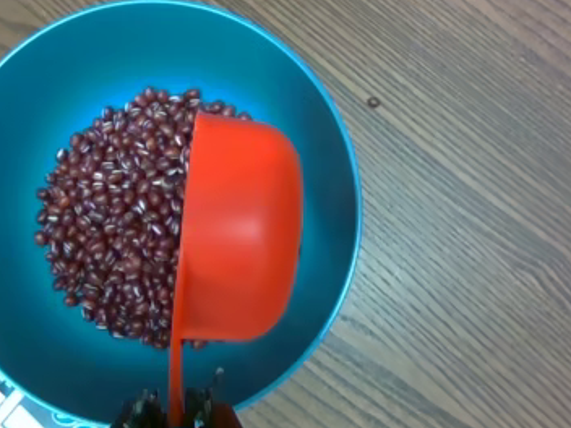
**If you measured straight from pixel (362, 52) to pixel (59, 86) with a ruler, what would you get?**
173 millimetres.

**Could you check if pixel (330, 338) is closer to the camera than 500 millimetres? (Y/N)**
Y.

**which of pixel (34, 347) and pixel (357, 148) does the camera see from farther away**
Pixel (357, 148).

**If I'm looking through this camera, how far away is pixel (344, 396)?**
292 millimetres.

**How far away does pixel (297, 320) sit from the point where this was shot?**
220 millimetres.

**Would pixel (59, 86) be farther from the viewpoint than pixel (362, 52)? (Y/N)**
N.

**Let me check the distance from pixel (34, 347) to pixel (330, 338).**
157 millimetres.

